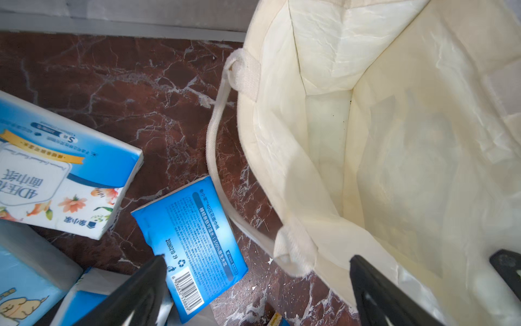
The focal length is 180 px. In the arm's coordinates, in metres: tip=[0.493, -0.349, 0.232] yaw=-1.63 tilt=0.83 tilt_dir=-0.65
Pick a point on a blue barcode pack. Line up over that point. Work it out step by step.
Blue barcode pack: pixel (183, 224)
Going straight down, the gripper lands at: (196, 229)
Offset right in the picture ≈ -0.014 m
Offset up in the picture ≈ 0.005 m
Picture right, in the arm's axes = (cos(yaw), sin(yaw)) = (cos(-1.63), sin(-1.63)) = (-0.059, -0.998)
Picture up, in the arm's axes = (-sin(yaw), cos(yaw)) = (0.998, -0.059)
Move = offset right × picture right + offset up × picture up = -0.014 × (-0.059, -0.998) + 0.005 × (0.998, -0.059) = (0.006, 0.014) m
Goal = tip + move = (0.493, -0.349) + (0.006, 0.014) = (0.499, -0.335) m
Distance to move = √(0.006² + 0.014²) = 0.015 m
Already lined up (within 0.02 m)? 0.015 < 0.02, so yes
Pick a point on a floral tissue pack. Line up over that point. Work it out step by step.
Floral tissue pack: pixel (67, 169)
Going straight down, the gripper lands at: (196, 229)
Offset right in the picture ≈ -0.117 m
Offset up in the picture ≈ 0.057 m
Picture right, in the arm's axes = (cos(yaw), sin(yaw)) = (cos(-1.63), sin(-1.63)) = (-0.059, -0.998)
Picture up, in the arm's axes = (-sin(yaw), cos(yaw)) = (0.998, -0.059)
Move = offset right × picture right + offset up × picture up = -0.117 × (-0.059, -0.998) + 0.057 × (0.998, -0.059) = (0.064, 0.113) m
Goal = tip + move = (0.493, -0.349) + (0.064, 0.113) = (0.557, -0.236) m
Distance to move = √(0.064² + 0.113²) = 0.130 m
Already lined up (within 0.02 m)? 0.130 ≥ 0.02, so no
